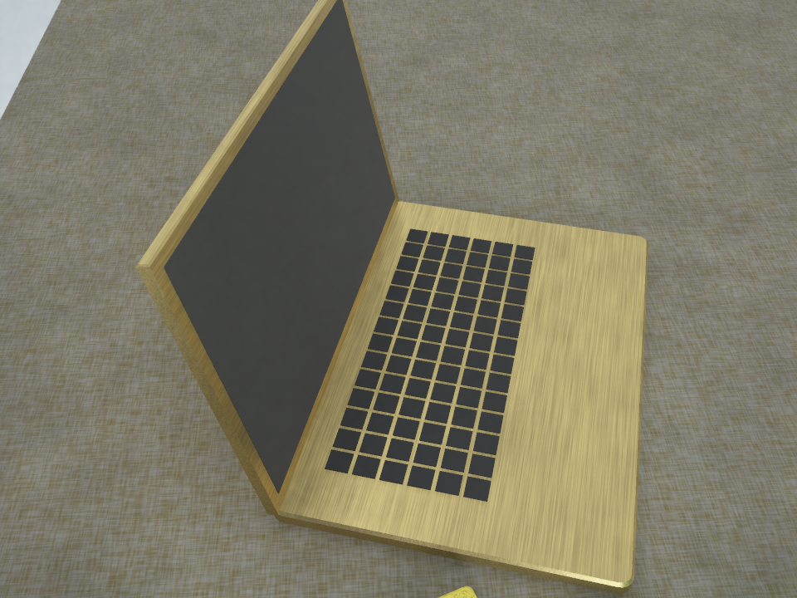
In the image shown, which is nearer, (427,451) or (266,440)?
(266,440)

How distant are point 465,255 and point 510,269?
0.041m

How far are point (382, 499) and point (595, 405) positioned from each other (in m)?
0.172

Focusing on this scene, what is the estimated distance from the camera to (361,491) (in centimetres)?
57.5

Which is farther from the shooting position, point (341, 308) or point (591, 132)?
point (591, 132)

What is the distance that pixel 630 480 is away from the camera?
0.582 m

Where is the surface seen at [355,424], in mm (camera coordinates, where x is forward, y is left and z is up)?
(614, 30, -89)

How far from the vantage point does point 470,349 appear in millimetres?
668

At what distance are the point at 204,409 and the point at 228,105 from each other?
42.4 cm

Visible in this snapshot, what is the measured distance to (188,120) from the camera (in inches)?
36.32

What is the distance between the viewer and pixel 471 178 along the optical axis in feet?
2.785

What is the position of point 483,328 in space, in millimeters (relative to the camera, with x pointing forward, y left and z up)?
(683, -67, -23)

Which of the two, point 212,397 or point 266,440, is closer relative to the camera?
point 212,397

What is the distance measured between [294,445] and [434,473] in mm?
96

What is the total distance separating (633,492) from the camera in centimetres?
57.5

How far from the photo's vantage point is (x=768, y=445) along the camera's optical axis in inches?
24.33

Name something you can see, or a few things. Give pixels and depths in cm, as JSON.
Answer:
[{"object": "laptop", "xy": [405, 339], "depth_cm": 67.4}]

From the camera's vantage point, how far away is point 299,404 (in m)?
0.594
